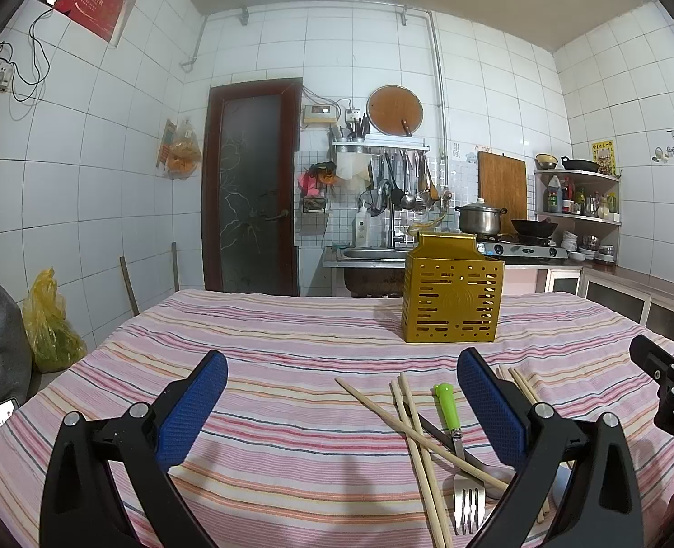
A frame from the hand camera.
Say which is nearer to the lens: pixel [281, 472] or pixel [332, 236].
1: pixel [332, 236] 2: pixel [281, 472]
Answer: 2
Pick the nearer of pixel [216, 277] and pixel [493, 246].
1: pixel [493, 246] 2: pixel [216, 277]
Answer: 1
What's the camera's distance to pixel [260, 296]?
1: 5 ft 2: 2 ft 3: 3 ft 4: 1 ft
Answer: 2
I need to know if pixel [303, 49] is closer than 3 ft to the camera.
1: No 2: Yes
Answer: 1
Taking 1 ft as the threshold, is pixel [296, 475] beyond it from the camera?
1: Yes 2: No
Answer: 2
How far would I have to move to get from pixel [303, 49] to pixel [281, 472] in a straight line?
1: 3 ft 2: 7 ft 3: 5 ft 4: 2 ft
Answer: 2
